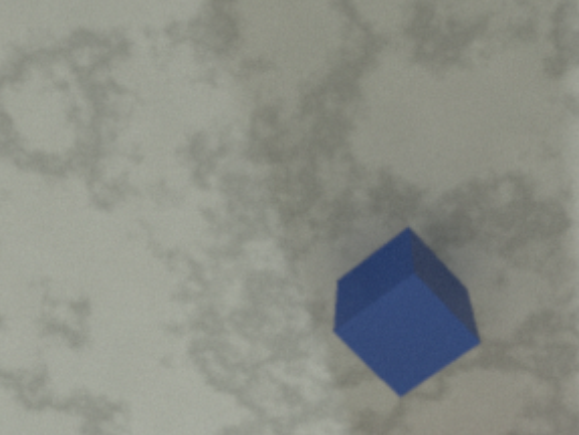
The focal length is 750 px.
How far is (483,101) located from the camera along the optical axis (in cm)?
20.7

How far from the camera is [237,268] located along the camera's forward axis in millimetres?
238

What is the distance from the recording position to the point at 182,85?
0.702 feet

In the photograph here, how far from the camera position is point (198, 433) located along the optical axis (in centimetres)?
26.7

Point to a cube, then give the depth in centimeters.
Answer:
(404, 313), 20.5 centimeters
